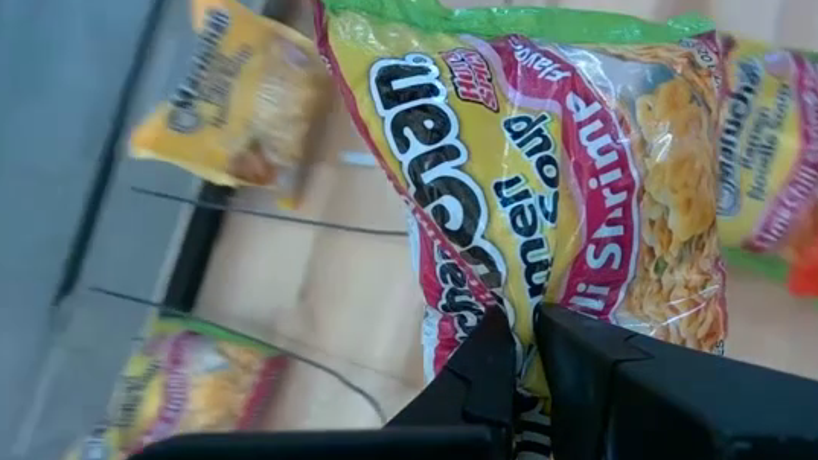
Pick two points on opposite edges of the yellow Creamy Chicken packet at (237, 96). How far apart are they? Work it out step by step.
True span ≈ 13.0 cm
Edge pixels: (211, 181), (263, 17)
Span in the image = √((263 − 211)² + (181 − 17)²) = 172 px
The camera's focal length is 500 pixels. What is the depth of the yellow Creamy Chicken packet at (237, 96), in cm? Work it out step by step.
Distance = focal length × true span / span in the image = 500 × 13.0 / 172 = 37.8 cm
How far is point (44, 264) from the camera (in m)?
1.525
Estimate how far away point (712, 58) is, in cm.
13.1
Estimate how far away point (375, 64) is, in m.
0.096
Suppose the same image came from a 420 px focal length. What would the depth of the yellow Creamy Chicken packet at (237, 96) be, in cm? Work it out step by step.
Distance = focal length × true span / span in the image = 420 × 13.0 / 172 = 31.7 cm
